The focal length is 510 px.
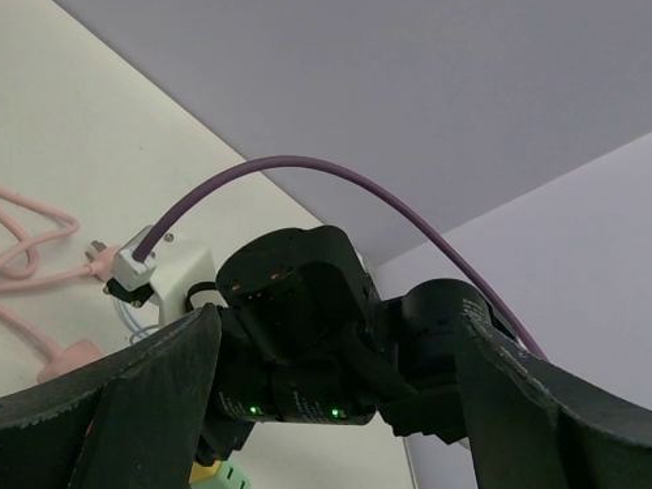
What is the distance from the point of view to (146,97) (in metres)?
0.734

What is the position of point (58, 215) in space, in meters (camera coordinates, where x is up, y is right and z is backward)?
(0.027, -0.259, -0.510)

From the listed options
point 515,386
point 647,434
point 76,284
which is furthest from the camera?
point 76,284

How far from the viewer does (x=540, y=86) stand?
0.848 meters

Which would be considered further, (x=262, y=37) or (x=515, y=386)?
(x=262, y=37)

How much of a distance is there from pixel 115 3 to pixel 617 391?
3.132ft

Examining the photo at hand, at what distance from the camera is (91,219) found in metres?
0.547

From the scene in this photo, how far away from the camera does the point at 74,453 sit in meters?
0.076

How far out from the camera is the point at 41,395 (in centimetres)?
8.6

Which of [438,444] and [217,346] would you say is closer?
[217,346]

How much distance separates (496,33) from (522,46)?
0.180ft

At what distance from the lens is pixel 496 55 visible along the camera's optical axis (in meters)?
0.789

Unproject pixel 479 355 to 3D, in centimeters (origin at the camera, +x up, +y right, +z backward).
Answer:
(-2.6, 3.6, -11.8)

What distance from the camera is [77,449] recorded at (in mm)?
77

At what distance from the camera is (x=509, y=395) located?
0.308 ft

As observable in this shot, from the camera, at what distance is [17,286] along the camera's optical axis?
1.447 feet

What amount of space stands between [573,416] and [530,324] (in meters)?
0.968

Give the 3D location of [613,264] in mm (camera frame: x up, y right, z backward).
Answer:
(-36, 537, -916)

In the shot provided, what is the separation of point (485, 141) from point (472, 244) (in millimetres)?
260

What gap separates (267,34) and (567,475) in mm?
741

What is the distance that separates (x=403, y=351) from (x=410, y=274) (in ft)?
2.975

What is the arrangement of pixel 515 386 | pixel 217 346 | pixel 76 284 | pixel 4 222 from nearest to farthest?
1. pixel 515 386
2. pixel 217 346
3. pixel 4 222
4. pixel 76 284
